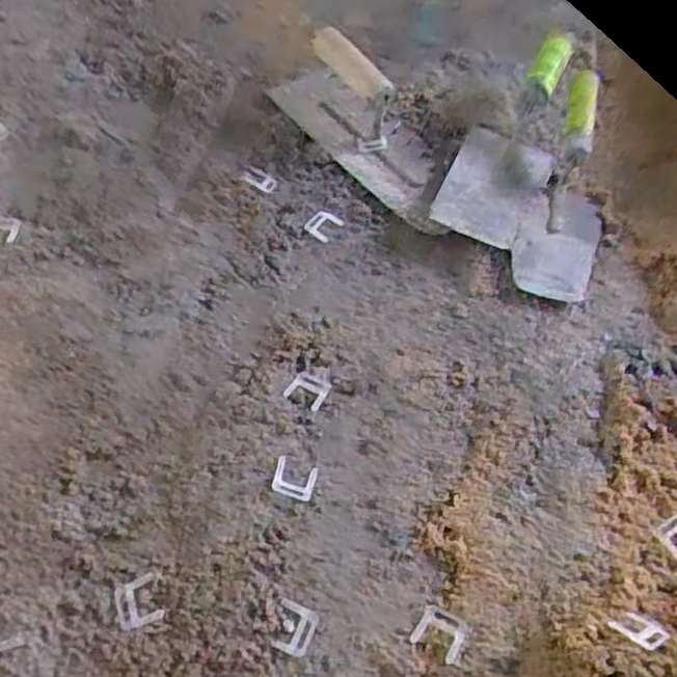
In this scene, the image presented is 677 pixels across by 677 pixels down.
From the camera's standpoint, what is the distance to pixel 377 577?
0.473 m

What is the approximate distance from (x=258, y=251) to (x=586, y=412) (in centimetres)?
32.3

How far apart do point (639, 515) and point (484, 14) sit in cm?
65.3

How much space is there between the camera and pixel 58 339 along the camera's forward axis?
55.3 centimetres

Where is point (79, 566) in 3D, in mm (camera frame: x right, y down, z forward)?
(-182, 160, 471)

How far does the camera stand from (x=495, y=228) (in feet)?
2.080

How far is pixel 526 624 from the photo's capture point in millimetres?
446

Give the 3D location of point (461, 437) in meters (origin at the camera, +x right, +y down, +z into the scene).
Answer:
(0.098, 0.079, 0.535)

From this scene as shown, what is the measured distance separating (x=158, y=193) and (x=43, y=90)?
7.41 inches

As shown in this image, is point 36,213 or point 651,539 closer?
point 651,539

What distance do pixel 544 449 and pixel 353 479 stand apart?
0.502 feet

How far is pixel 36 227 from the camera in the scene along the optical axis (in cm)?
61.9

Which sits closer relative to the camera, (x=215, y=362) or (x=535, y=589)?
(x=535, y=589)

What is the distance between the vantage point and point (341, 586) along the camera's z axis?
0.470 meters

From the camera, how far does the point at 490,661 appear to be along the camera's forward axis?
43.8cm

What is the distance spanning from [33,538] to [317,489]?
20.4 cm

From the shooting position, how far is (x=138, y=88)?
749 millimetres

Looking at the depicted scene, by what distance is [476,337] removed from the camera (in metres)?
0.588

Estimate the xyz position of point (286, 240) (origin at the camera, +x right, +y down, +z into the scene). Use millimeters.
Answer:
(-50, -94, 643)

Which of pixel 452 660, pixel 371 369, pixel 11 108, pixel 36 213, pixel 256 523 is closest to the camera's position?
pixel 452 660

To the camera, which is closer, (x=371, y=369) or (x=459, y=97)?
(x=371, y=369)

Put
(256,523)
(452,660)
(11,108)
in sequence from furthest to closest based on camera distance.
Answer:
(11,108)
(256,523)
(452,660)

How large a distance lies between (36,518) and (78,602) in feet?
0.222
